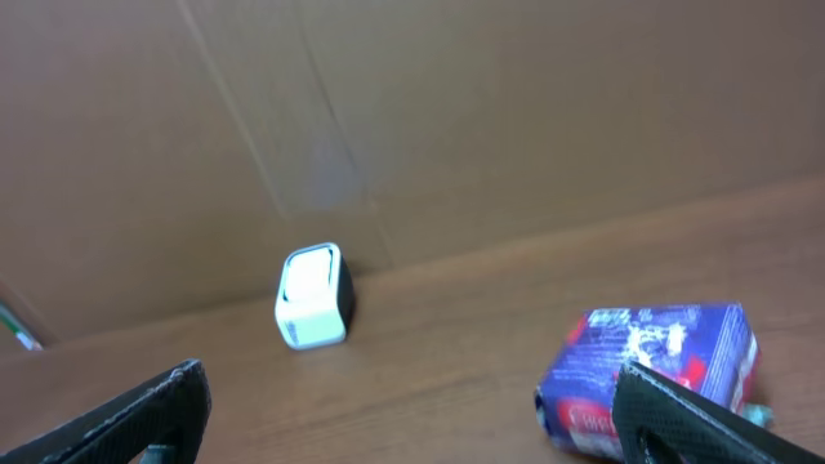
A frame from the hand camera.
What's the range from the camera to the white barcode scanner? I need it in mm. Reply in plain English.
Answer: The camera is separated from the white barcode scanner by 558 millimetres.
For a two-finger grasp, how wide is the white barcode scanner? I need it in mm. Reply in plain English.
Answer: The width of the white barcode scanner is 107 millimetres.
